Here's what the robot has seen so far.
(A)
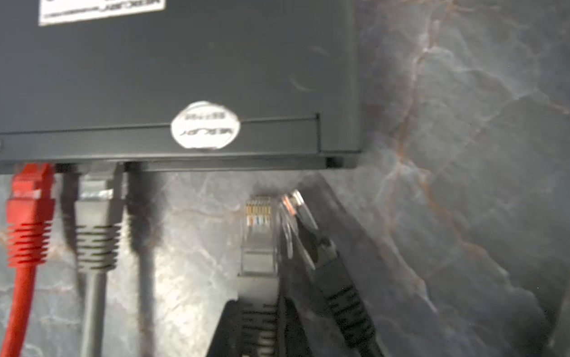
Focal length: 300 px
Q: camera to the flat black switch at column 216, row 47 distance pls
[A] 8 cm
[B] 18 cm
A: A
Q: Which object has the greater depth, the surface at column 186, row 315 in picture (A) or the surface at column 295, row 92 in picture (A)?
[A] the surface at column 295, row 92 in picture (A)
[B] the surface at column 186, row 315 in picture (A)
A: B
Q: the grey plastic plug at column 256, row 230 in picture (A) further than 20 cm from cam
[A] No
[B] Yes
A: A
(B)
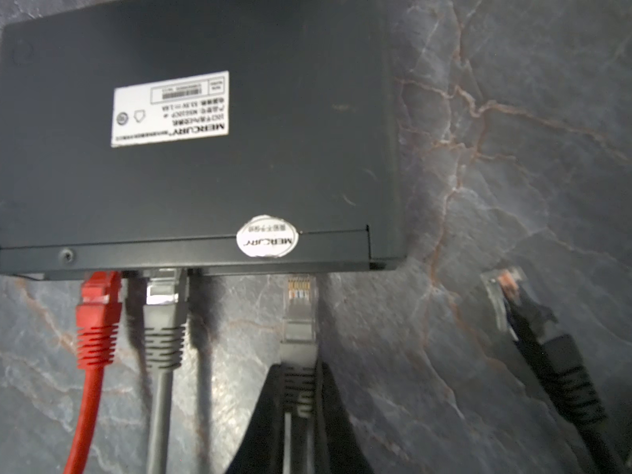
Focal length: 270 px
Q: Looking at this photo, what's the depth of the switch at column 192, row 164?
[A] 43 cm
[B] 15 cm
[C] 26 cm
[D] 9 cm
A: D
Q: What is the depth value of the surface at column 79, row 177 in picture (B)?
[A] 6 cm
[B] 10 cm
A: B
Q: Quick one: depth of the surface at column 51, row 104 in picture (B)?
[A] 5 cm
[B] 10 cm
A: B
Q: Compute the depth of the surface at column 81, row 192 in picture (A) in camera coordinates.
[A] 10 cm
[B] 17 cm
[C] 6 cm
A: A
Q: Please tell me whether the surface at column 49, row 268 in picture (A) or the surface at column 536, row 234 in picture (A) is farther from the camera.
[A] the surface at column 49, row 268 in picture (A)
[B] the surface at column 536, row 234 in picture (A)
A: A
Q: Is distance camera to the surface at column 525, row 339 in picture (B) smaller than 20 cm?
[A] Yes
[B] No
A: A
